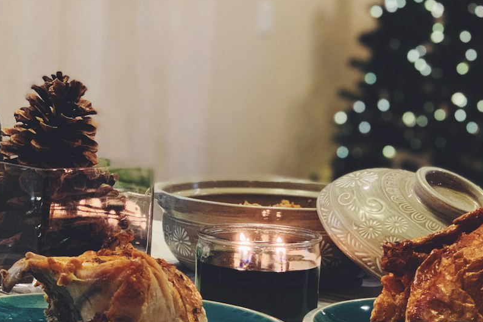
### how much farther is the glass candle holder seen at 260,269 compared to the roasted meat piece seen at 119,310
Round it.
Approx. 0.24 m.

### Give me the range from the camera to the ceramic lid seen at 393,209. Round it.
Approx. 1.26 m.

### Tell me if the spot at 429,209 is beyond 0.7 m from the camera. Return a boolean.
True

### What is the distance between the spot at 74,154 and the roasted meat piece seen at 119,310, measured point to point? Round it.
Approx. 0.32 m.

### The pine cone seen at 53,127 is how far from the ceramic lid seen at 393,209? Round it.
Approx. 0.34 m.

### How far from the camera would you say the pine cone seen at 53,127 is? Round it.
Approx. 1.20 m.

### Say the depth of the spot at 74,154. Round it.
Approx. 1.21 m.

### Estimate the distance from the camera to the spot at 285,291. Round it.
Approx. 1.17 m.

